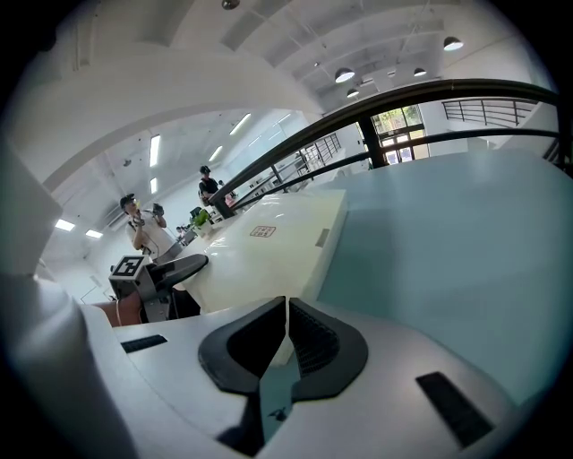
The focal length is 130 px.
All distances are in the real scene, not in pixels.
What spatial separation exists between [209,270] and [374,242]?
0.287 metres

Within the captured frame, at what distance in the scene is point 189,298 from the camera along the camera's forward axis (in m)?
0.212

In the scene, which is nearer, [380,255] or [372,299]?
[372,299]

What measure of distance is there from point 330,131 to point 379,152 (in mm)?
239

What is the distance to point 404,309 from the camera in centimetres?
10.9

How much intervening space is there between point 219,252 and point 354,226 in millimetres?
276

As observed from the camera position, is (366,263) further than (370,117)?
No

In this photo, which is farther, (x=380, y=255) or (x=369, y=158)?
(x=369, y=158)

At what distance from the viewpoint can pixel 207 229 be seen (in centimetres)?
114.9

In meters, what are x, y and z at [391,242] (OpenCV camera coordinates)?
(0.166, 0.020, 0.187)

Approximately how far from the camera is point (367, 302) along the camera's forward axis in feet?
0.463

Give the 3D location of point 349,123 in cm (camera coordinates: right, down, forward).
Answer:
(26.3, -46.0, 46.4)

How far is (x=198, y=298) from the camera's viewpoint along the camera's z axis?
0.174m

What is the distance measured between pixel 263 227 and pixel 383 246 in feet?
0.714

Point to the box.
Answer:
(268, 238)

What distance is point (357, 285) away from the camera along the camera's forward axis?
0.546ft

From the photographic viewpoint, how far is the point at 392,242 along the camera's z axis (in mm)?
185

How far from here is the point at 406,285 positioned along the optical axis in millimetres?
127
